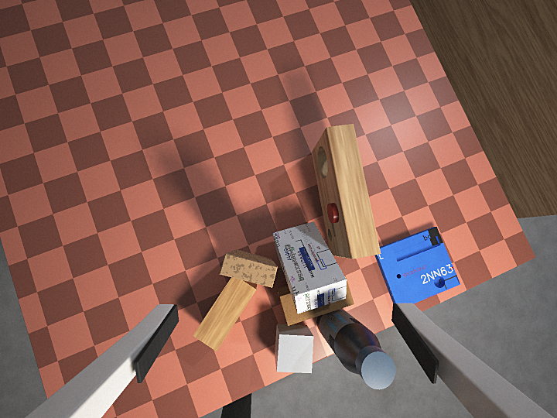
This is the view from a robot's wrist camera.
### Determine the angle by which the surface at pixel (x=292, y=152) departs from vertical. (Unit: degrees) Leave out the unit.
90

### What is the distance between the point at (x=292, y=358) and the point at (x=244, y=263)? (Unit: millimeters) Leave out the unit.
151

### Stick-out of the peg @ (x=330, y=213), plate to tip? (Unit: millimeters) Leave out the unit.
6

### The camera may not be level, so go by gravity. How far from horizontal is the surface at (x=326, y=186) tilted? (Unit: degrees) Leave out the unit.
90

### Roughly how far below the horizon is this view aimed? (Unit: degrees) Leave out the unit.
81

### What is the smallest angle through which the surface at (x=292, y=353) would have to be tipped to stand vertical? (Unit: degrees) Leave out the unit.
90

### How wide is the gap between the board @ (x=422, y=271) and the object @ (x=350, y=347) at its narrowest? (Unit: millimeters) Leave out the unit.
67

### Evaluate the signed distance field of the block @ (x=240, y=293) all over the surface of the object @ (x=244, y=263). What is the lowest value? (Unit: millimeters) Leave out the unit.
8

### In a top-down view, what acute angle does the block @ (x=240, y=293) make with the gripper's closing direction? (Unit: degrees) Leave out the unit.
56

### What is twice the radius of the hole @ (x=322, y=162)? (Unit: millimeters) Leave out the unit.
42

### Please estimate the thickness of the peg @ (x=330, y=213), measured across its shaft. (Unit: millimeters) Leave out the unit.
24

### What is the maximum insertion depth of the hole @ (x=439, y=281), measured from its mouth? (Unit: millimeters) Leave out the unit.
8

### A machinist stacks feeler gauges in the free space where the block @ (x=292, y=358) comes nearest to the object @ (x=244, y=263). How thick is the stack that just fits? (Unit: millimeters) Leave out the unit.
68

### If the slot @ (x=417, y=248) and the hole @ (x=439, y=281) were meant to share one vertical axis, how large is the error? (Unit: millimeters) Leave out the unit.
54

